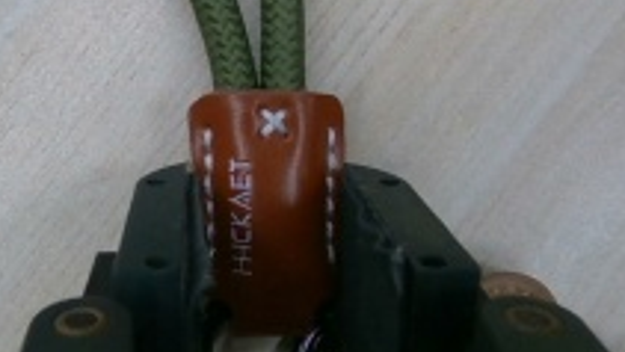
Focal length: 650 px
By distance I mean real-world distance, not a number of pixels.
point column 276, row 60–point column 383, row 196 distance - 23 millimeters
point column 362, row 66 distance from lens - 113 millimeters
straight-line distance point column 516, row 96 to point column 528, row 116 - 4 millimeters
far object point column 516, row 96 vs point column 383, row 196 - point column 516, row 96
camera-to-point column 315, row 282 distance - 87 millimeters
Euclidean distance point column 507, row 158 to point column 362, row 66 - 30 millimeters
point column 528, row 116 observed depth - 117 millimeters
